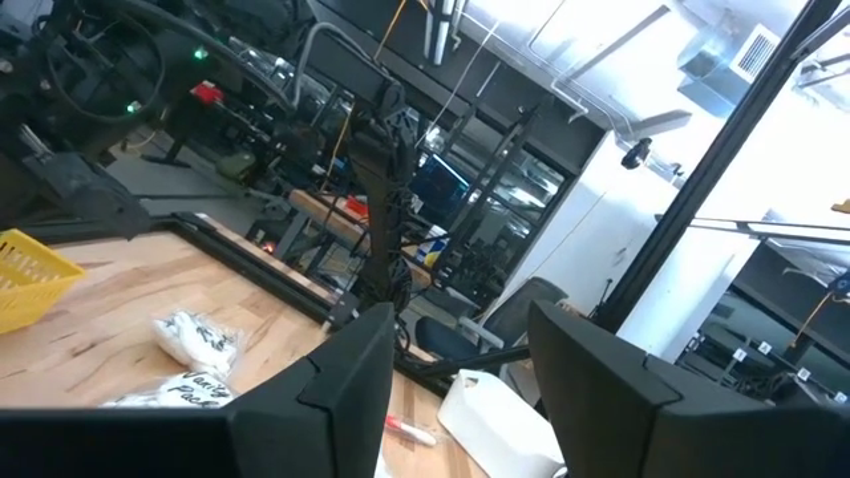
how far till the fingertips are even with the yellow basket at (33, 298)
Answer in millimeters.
196 millimeters along the approach axis.

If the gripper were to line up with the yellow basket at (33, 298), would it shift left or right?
I'd say left.

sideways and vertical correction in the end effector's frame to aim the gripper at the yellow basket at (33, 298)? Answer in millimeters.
Go 315 millimeters to the left and 96 millimeters down.

